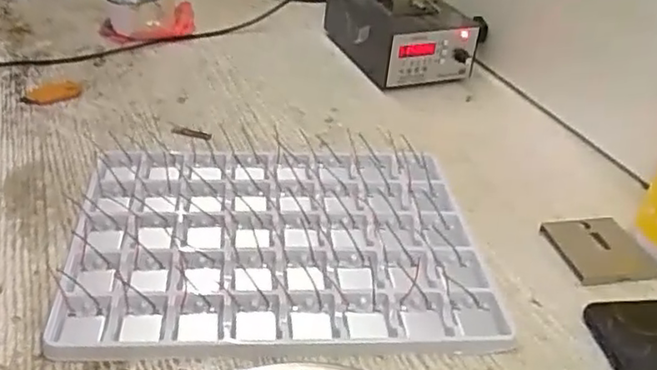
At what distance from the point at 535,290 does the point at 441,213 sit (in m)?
0.096

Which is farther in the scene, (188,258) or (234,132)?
(234,132)

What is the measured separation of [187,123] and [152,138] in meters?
0.043

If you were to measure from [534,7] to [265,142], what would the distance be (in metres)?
0.370

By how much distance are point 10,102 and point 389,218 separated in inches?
16.42

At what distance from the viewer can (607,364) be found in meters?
0.448

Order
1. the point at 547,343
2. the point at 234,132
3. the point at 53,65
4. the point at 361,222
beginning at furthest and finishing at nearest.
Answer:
the point at 53,65, the point at 234,132, the point at 361,222, the point at 547,343

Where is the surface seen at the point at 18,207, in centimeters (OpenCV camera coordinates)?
(-25.8, 1.8, 52.7)

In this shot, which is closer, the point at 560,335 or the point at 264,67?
the point at 560,335

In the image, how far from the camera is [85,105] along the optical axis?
66.6 cm

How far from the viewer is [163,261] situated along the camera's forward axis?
48.4 cm

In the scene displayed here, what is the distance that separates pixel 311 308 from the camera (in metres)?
0.462

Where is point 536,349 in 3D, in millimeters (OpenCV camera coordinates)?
(139, 110, 452)

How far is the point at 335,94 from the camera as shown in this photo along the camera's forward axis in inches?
28.93

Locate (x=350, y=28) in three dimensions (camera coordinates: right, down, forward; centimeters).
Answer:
(2.6, -18.8, 79.2)

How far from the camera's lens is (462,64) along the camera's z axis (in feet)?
2.460

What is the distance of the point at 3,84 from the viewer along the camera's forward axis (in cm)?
69.3

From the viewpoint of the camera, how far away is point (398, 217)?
0.547 metres

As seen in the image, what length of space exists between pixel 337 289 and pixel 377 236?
0.071m

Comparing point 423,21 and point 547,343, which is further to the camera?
point 423,21

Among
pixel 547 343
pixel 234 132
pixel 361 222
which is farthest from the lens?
pixel 234 132

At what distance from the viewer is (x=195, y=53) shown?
0.797m

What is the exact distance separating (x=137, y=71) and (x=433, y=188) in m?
0.380
